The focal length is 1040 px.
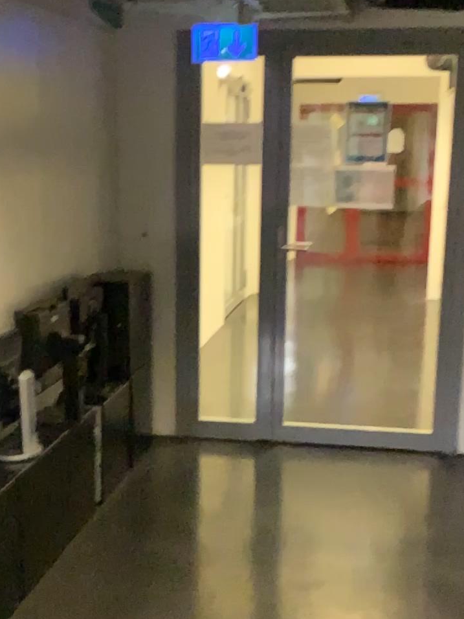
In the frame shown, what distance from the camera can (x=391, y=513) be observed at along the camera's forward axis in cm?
444

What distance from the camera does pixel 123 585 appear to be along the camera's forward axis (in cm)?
366

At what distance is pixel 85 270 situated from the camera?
4893 mm

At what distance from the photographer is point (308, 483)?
4836mm

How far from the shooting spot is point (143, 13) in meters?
4.74

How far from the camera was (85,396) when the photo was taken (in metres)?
4.47

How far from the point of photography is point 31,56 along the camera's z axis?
13.4 ft

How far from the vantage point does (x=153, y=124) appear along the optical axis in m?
4.97

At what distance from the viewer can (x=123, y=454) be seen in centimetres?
493
